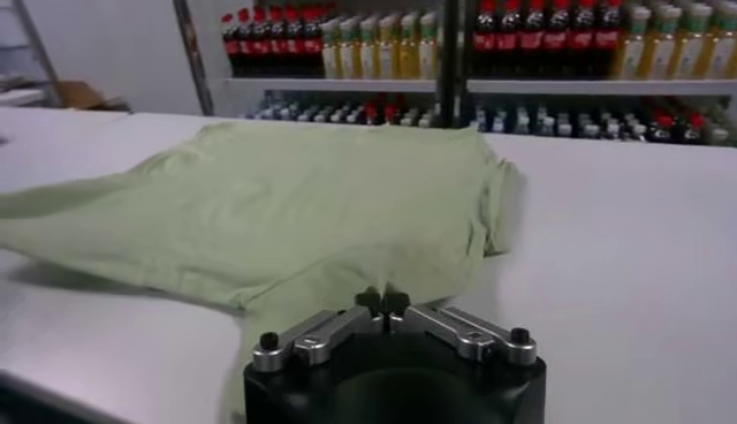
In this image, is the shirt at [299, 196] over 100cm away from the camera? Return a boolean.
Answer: False
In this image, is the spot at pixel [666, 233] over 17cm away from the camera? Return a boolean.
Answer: True
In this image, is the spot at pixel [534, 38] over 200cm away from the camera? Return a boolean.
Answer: False
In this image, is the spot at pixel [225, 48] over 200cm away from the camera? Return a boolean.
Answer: False
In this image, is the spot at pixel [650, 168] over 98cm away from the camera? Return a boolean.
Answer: False
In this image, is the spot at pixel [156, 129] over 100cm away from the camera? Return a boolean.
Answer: False
